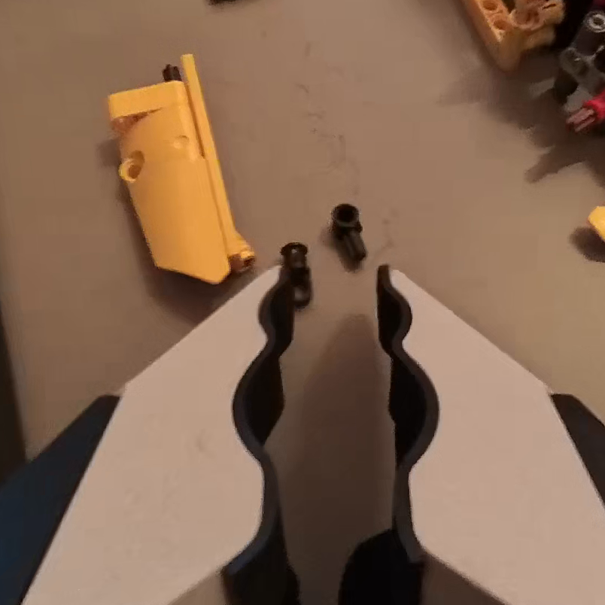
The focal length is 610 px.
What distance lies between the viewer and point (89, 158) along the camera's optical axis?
0.609ft

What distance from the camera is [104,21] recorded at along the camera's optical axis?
204 mm

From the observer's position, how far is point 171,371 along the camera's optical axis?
101mm

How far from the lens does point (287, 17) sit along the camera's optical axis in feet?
0.66

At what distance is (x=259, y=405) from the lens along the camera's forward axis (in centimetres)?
10.1

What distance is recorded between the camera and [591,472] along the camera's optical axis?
7.7 centimetres

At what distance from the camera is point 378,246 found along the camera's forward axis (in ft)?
0.56

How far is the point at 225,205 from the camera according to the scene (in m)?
0.16

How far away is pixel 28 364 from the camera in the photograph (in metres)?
0.16

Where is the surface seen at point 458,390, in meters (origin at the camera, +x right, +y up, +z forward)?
(0.025, -0.014, 0.093)
